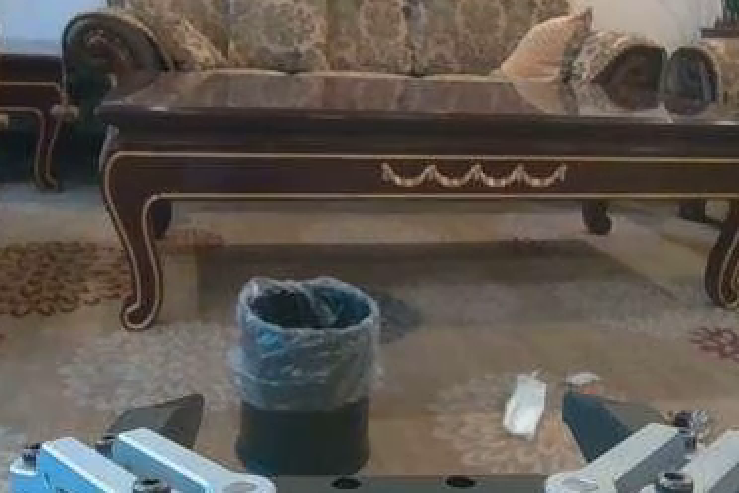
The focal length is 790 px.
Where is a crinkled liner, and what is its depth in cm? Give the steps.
Position in the image: (304, 356)
Edge pixels: (239, 344), (378, 344)
Span in pixels = 378 - 239 = 139 px
Physical span ≈ 21.7 cm
Depth = focal length × physical span / span in pixels = 790 × 21.7 / 139 = 123.3 cm
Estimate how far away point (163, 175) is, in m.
1.71
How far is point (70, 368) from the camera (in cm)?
159.2
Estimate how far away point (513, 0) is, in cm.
354.5
